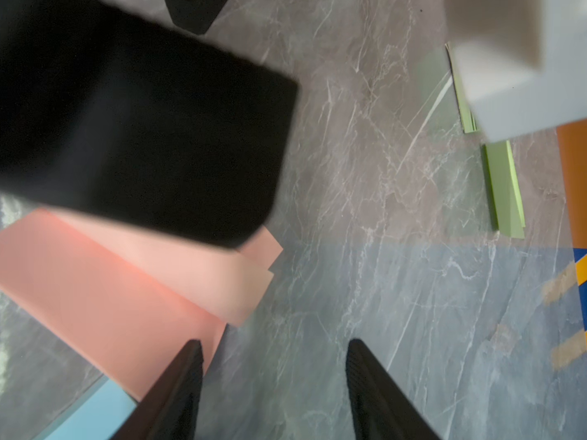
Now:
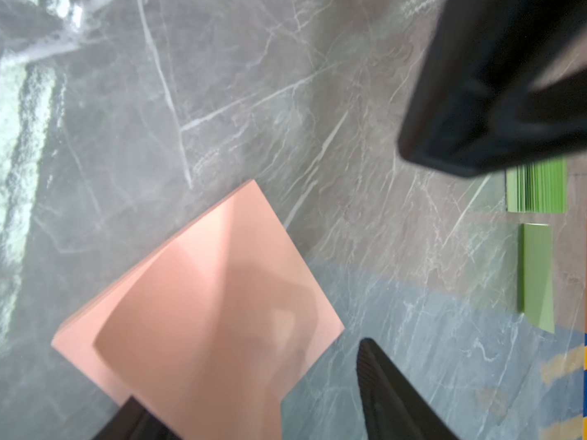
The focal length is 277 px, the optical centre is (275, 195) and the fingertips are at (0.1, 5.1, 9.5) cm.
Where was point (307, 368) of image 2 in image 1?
[261, 296]
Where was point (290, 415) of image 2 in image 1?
[250, 344]
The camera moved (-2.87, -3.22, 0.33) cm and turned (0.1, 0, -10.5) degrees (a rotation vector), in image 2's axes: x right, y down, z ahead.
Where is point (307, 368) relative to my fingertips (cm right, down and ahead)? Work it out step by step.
Same point in image 1: (261, 296)
Lens distortion: small
Corrected for the turn = (261, 296) rotated by (-0.1, 0, 10.5) degrees = (243, 292)
Parallax in y = 292 − 368 = -76 px
Pixels from centre = 292 − 195 = 97 px
Depth = (focal length × move down − pixels from centre × move ahead) / parallax = (277 × (-3.22) − 97 × 0.33) / (-76) = (-891.94 − 32.01) / (-76) = -923.95 / (-76) = 12.2 cm
Right of the camera ≈ 1.4 cm
Down from the camera ≈ 7.1 cm
From the fingertips = (right, down, depth) − fingertips = (1.4, 7.1, 12.2) − (0.1, 5.1, 9.5) = (1.3, 2.0, 2.7) cm
Between the fingers? no
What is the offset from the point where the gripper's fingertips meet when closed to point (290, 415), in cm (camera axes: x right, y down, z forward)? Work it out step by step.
Same point in image 1: (250, 344)
Lens distortion: small
Corrected for the turn = (250, 344) rotated by (-0.1, 0, 10.5) degrees = (223, 338)
Parallax in y = 338 − 415 = -77 px
Pixels from centre = 338 − 195 = 143 px
Depth = (focal length × move down − pixels from centre × move ahead) / parallax = (277 × (-3.22) − 143 × 0.33) / (-77) = (-891.94 − 47.19) / (-77) = -939.13 / (-77) = 12.2 cm
Right of the camera ≈ 0.6 cm
Down from the camera ≈ 9.1 cm
From the fingertips = (right, down, depth) − fingertips = (0.6, 9.1, 12.2) − (0.1, 5.1, 9.5) = (0.5, 4.0, 2.7) cm
Between the fingers? no
